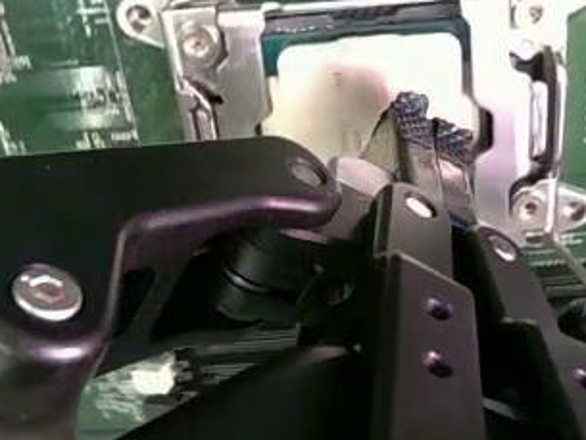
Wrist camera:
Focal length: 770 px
Say the depth of the cover at (233, 66). Answer in mm. Just the number.
160
Looking at this photo, is the spot at pixel (408, 414) or the cpu at (317, 93) farther from where the picture was taken?
cpu at (317, 93)
Looking at this photo, what's the depth of the spot at pixel (246, 170) (mm)? Just the number.
106
farther from camera: the spot at pixel (98, 314) than the spot at pixel (185, 252)? Write 1 for yes and 0 for no.
0
What distance is the spot at pixel (229, 195) from the camera at (mm)? Just the number.
100
How long would a straight line from the cover at (233, 66) to the cpu at (317, 93) be (mm)? Just the number.
18
Please estimate how far the spot at pixel (390, 302) lies from the spot at pixel (246, 170). Answer in mm. Just the number.
30
